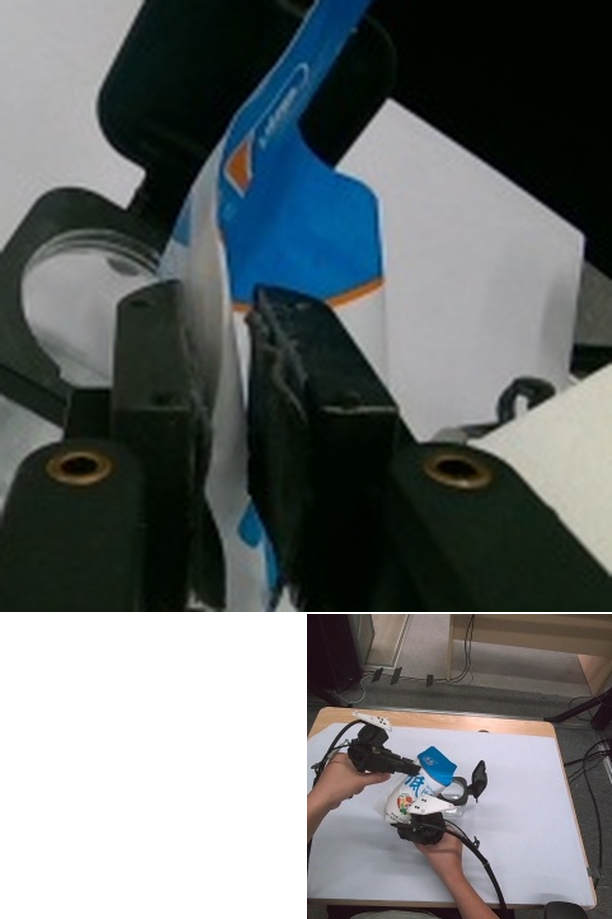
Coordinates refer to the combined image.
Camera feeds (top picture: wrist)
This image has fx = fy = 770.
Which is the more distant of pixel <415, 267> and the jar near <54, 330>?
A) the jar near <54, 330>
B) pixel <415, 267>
B)
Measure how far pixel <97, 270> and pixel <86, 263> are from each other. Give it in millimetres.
4 mm.
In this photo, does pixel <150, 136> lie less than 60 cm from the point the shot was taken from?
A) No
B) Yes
B)
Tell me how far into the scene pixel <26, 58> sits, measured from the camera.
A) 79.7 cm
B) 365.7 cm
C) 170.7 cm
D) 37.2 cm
D)
